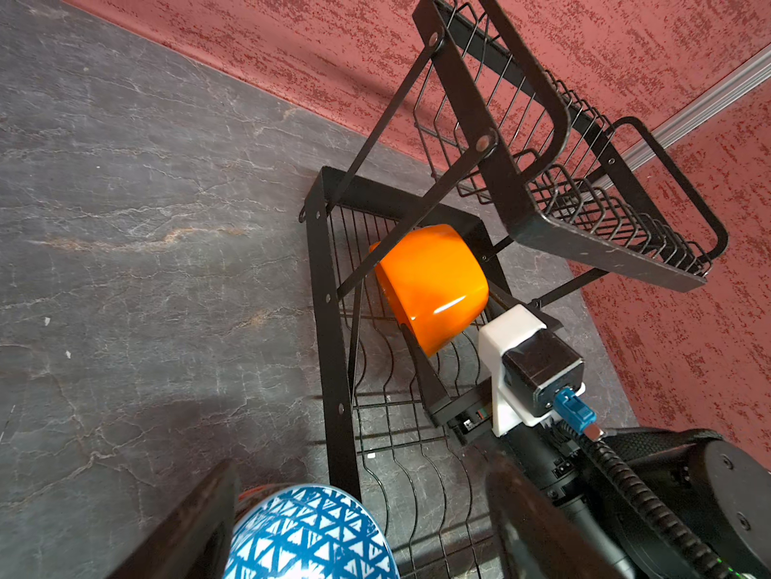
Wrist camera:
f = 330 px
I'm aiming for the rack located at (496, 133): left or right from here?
right
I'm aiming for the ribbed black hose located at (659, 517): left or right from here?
right
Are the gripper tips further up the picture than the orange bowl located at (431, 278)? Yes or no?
No
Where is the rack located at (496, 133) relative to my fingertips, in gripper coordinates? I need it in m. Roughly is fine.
0.07 right / 0.08 up / 0.12 forward
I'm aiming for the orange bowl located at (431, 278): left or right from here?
right
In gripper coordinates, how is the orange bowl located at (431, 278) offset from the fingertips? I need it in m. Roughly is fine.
0.06 right / 0.03 down / 0.19 forward
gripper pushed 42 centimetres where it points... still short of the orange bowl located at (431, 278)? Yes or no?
No
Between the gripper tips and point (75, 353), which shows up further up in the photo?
Point (75, 353)
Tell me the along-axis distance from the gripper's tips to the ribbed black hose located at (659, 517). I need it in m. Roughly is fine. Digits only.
0.03
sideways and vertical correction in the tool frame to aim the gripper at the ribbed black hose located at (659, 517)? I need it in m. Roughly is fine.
0.15 right / 0.08 down
